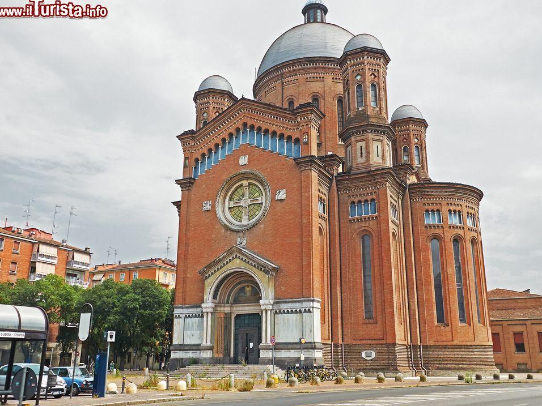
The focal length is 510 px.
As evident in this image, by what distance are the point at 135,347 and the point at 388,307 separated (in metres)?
27.3

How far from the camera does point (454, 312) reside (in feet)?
124

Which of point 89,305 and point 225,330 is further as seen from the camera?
point 225,330

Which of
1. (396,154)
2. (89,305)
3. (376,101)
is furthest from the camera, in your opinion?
(396,154)

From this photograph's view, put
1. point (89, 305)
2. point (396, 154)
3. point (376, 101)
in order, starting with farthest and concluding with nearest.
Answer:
point (396, 154)
point (376, 101)
point (89, 305)

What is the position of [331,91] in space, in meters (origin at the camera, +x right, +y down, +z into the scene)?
(5.56, -10.28, 47.04)

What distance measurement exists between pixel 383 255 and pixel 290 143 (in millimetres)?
10227

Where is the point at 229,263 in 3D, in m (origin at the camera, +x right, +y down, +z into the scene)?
(-2.85, 4.21, 35.55)

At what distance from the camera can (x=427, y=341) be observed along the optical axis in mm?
37177

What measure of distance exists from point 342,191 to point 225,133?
10.0m

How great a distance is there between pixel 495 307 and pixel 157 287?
37.4 m

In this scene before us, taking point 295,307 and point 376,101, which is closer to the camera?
point 295,307

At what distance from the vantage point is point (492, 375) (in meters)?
37.0

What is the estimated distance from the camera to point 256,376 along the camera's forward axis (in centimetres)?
3033

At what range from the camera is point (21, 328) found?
1803 centimetres

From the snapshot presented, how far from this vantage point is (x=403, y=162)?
45477 millimetres

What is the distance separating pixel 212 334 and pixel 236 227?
25.1ft

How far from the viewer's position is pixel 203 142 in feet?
133

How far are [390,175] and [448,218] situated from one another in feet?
23.3

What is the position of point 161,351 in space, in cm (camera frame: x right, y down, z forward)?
(-1168, 1590, 5482)

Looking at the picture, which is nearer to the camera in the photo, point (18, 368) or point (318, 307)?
point (18, 368)

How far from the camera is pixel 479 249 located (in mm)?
41519

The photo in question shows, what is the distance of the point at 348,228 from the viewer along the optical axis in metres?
37.3
